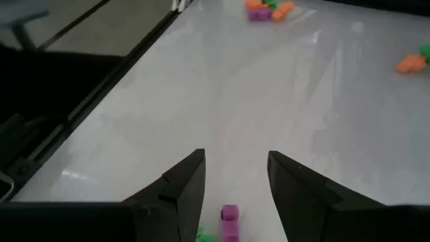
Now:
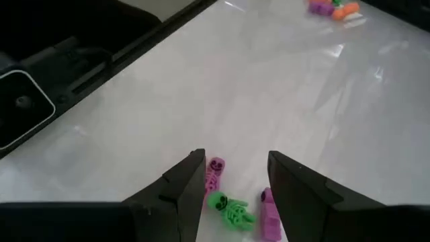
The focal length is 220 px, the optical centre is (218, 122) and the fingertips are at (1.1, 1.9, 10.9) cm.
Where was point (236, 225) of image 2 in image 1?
out of view
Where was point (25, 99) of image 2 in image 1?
out of view
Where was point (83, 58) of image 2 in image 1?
[35, 127]
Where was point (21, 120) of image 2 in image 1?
out of view
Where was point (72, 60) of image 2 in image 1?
[23, 133]
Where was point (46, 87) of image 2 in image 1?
[6, 165]
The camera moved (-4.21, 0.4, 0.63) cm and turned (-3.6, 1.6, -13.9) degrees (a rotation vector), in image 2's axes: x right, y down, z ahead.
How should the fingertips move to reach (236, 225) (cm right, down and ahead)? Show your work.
Match in image 1: out of view, so can't triangulate
Estimated depth ≈ 13.7 cm
Right of the camera = (x - centre x) · depth / focal length = (236 - 218) · 13.7 / 220 = 1.1 cm
Down from the camera = (y - centre y) · depth / focal length = (225 - 122) · 13.7 / 220 = 6.4 cm
From the fingertips = (right, down, depth) - fingertips = (1.1, 6.4, 13.7) - (1.1, 1.9, 10.9) = (0.0, 4.5, 2.8) cm
Between the fingers? no
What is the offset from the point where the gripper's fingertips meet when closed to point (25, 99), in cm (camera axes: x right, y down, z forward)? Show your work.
Match in image 1: out of view, so can't triangulate
Estimated depth ≈ 14.0 cm
Right of the camera ≈ -12.5 cm
Down from the camera ≈ -1.5 cm
From the fingertips = (right, down, depth) - fingertips = (-12.5, -1.5, 14.0) - (1.1, 1.9, 10.9) = (-13.6, -3.4, 3.1) cm
Between the fingers? no
